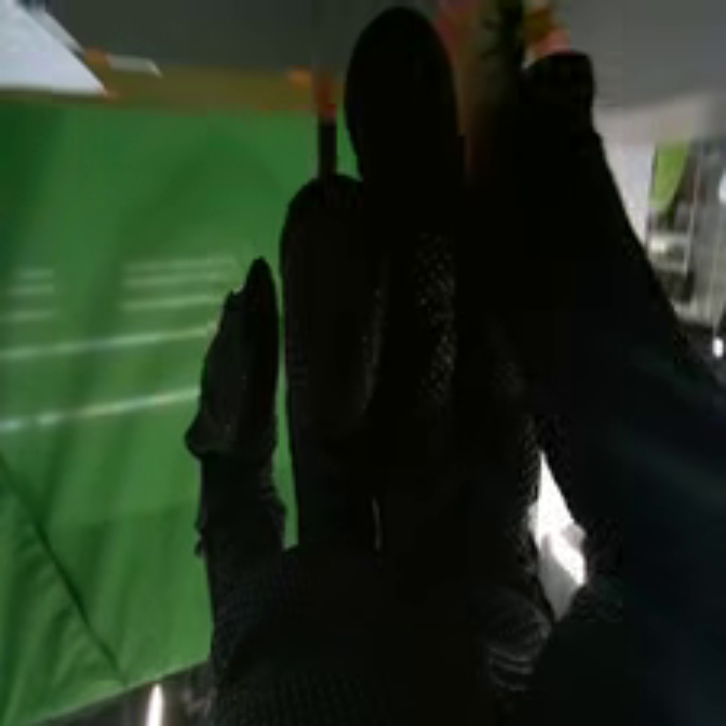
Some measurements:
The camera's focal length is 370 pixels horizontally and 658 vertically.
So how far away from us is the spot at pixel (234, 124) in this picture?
Maybe 1133 millimetres.

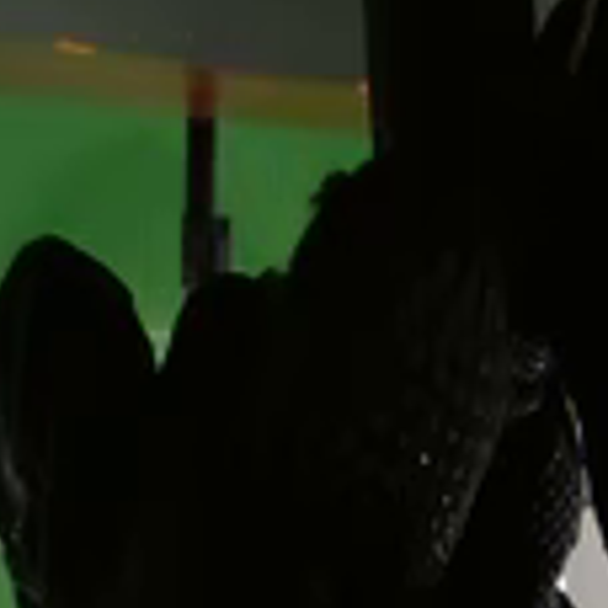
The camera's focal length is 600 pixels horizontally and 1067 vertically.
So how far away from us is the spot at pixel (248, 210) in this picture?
Maybe 1306 millimetres.

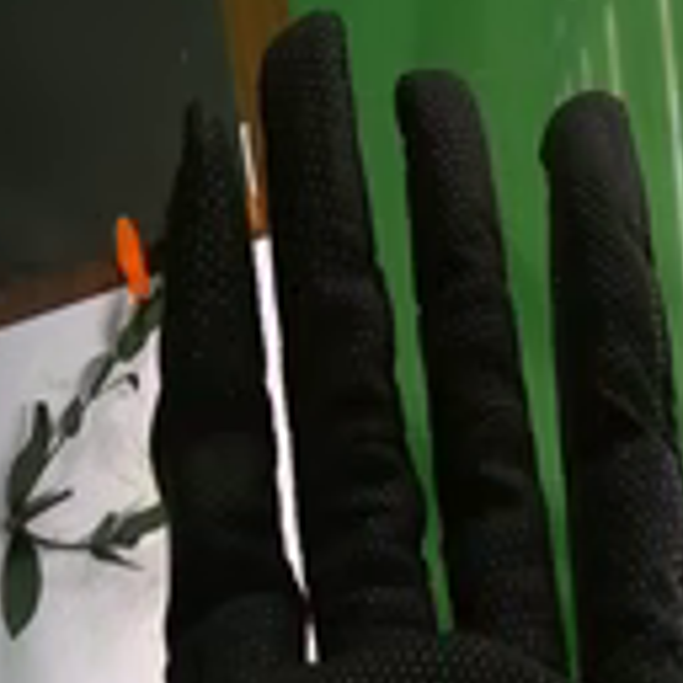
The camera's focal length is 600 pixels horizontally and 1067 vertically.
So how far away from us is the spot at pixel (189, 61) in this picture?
Maybe 338 millimetres.

